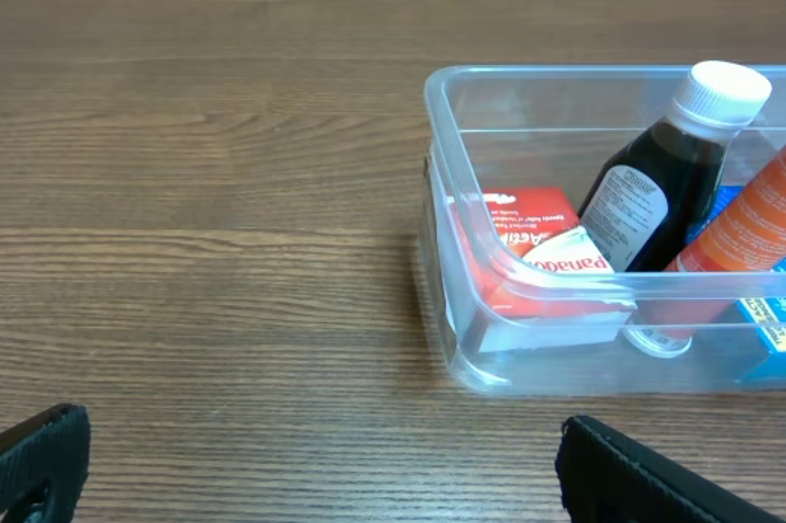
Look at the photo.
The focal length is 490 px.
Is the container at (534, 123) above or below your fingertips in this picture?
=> above
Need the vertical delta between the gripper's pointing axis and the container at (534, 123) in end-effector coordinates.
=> up 0.024 m
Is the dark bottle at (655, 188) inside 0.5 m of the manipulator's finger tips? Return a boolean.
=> true
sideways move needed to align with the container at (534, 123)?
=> right 0.110 m
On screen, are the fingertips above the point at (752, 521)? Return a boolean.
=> true
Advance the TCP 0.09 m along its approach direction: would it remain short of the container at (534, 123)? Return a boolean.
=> true
